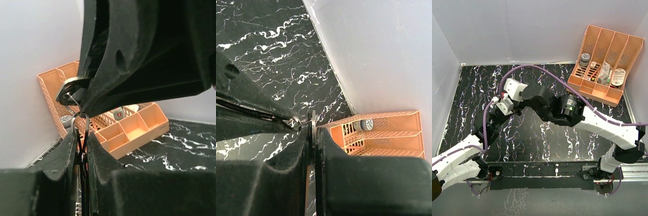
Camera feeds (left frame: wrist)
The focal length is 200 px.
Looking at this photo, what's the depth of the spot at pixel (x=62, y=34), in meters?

0.801

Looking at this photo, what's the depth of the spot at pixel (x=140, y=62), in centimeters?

6.3

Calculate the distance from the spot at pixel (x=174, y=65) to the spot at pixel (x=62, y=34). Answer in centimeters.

79.5

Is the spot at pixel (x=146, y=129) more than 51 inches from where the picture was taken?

nope

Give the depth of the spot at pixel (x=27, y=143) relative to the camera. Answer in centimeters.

71.3

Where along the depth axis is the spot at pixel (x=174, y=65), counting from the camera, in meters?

0.092

